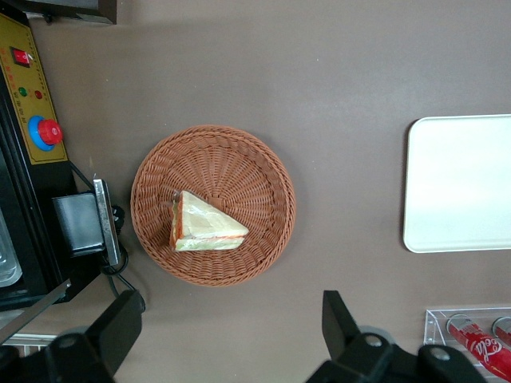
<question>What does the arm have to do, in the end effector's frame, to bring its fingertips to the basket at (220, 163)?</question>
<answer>Left: 5.3 cm / up: 4.2 cm / forward: 42.0 cm.</answer>
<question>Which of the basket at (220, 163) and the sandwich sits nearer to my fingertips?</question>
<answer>The sandwich.</answer>
